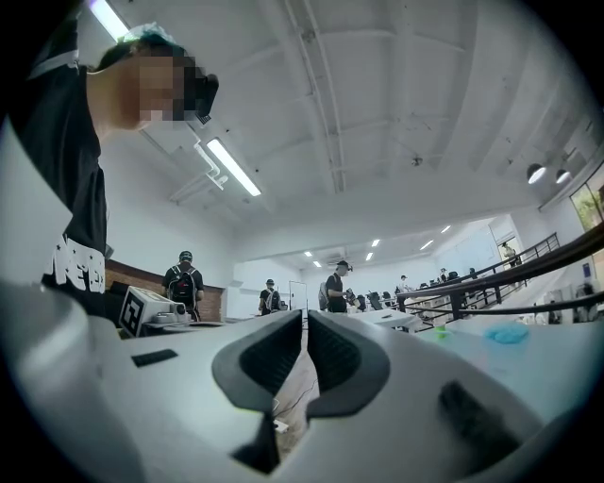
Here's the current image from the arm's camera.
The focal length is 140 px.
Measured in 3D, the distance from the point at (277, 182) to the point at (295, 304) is 3.40m.
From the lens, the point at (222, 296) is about 3.11m away.
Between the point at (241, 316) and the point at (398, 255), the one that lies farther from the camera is the point at (398, 255).
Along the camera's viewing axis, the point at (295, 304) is 4.12m out.
